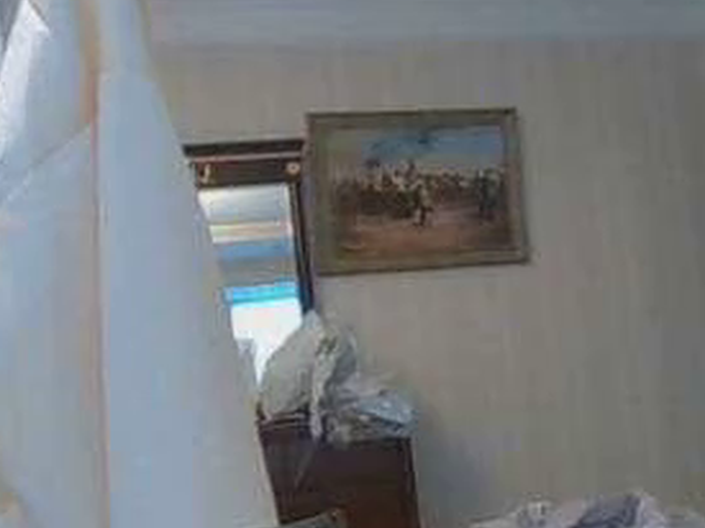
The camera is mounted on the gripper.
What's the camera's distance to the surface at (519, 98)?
4.01 metres
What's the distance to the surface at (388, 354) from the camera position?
3.80 metres
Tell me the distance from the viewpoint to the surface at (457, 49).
4.02 metres
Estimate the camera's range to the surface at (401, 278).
3.85 metres
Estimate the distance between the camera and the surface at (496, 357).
3.84 metres
